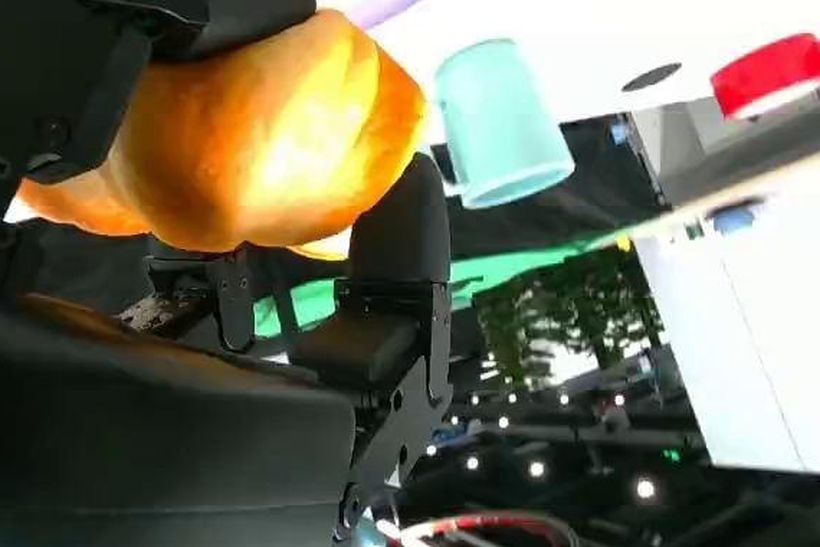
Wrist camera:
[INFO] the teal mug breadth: 68mm
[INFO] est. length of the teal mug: 110mm
